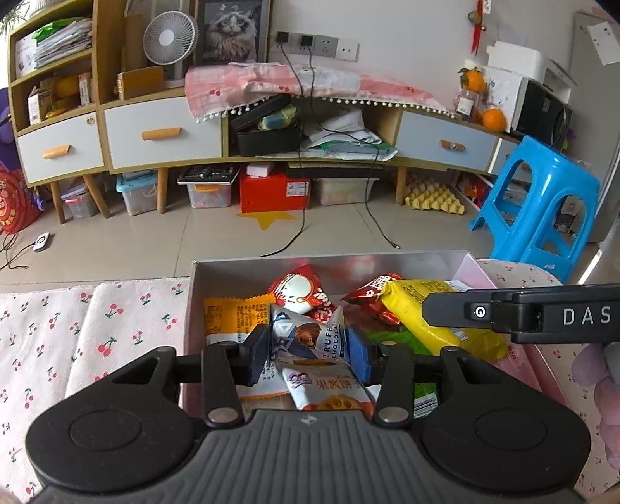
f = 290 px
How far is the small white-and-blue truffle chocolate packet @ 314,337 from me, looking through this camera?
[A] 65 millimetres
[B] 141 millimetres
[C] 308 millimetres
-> B
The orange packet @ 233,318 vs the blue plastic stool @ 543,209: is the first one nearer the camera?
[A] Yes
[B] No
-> A
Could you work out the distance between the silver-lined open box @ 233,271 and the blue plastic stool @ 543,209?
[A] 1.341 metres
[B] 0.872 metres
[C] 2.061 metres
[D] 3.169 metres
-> B
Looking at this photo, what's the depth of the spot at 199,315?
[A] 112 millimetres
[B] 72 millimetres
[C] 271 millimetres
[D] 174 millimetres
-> D
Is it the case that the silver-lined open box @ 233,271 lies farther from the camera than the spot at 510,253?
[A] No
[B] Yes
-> A
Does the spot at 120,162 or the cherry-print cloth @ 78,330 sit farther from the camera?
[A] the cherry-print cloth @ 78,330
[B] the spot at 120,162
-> B
